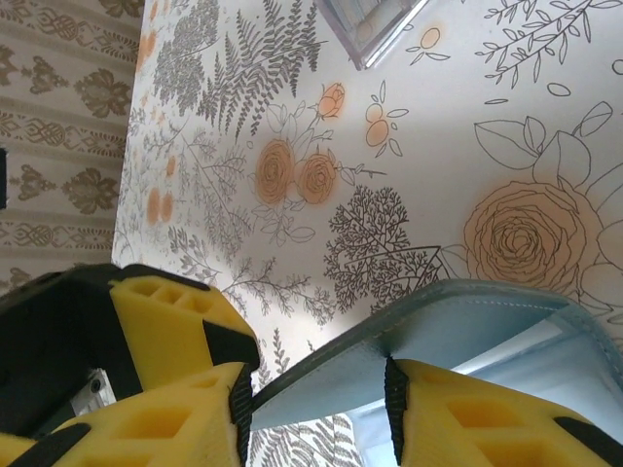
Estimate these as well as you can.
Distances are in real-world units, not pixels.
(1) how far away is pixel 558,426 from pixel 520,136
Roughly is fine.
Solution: That's roughly 0.09m.
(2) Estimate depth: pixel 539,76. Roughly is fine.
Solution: 0.12m or so.
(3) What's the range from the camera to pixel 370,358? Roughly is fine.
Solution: It's roughly 0.09m from the lens.
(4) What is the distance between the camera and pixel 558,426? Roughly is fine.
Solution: 0.06m.
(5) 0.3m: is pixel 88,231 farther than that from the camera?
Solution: yes
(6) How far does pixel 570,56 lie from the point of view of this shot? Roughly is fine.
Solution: Pixel 570,56 sits about 0.11m away.
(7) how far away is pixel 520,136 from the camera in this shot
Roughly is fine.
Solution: Somewhere near 0.12m.
